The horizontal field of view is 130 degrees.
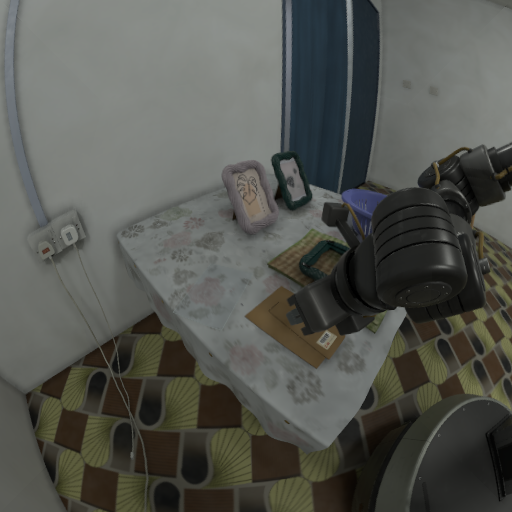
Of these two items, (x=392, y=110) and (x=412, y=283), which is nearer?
(x=412, y=283)

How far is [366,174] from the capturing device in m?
2.234

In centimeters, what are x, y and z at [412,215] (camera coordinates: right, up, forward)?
(10.4, 2.7, 12.3)

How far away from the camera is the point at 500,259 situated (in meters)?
1.150

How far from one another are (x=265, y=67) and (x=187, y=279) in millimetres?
920

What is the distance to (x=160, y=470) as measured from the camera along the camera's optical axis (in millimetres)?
398

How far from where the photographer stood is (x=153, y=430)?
19.74 inches

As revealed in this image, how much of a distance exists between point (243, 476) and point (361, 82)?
2.496 meters

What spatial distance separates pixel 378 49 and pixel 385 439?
2.903 m

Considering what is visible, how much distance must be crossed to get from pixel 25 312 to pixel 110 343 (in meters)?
0.383

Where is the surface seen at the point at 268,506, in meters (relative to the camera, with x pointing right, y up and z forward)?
(0.034, -0.674, 0.331)

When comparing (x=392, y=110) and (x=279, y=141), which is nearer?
(x=279, y=141)

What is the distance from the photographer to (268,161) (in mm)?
1023

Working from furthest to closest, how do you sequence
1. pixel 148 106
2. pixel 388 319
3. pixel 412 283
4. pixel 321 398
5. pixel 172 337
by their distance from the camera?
pixel 172 337, pixel 148 106, pixel 388 319, pixel 321 398, pixel 412 283

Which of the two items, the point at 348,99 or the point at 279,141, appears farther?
the point at 348,99

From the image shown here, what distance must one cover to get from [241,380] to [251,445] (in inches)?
16.61

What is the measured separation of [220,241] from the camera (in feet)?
1.864

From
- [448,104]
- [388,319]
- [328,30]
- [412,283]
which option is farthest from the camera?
[448,104]

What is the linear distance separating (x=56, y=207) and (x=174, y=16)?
691mm

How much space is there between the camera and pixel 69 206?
479 millimetres

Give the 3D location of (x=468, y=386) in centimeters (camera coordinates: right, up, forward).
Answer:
(86.9, -53.4, 50.8)

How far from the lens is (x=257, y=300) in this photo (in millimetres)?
414

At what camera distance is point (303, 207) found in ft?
2.406
